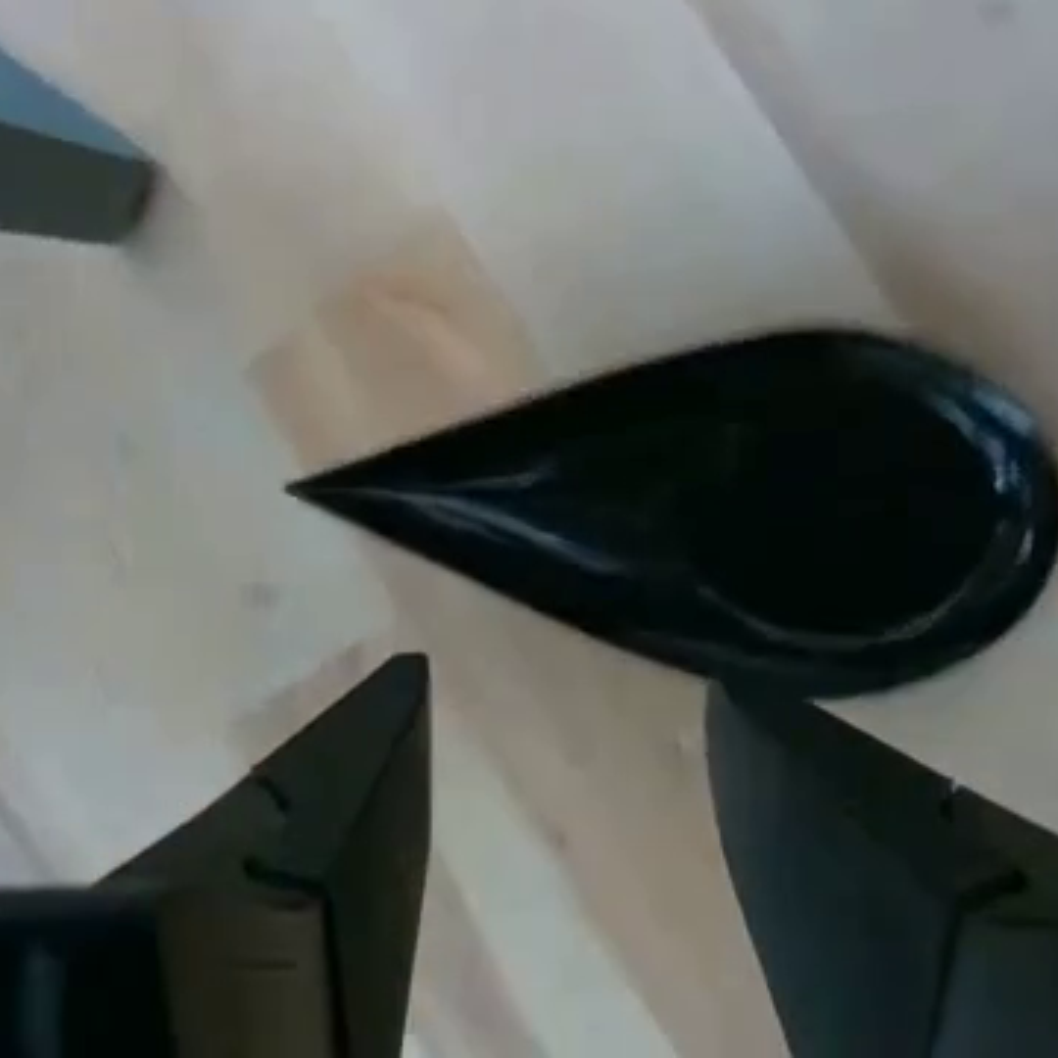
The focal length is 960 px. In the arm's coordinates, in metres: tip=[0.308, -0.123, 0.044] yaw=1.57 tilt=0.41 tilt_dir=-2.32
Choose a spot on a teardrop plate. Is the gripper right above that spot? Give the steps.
Teardrop plate: at (739, 515)
Spot straight below the gripper: (630, 652)
Gap right in the image: about 0.015 m
Gap up in the image: about 0.020 m
Image right, in the arm's axes = (cos(yaw), sin(yaw)) = (cos(1.57), sin(1.57)) = (0.001, 1.000)
Image up, in the arm's axes = (-sin(yaw), cos(yaw)) = (-1.000, 0.001)
Move = gap right * image right + gap up * image up = 0.015 * (0.001, 1.000) + 0.020 * (-1.000, 0.001) = (-0.020, 0.015) m
Target = tip + move = (0.308, -0.123) + (-0.020, 0.015) = (0.288, -0.108) m
Distance to move = sqrt((-0.020)^2 + 0.015^2) = 0.025 m
Lined up (within 0.02 m)? 0.025 >= 0.02, so no
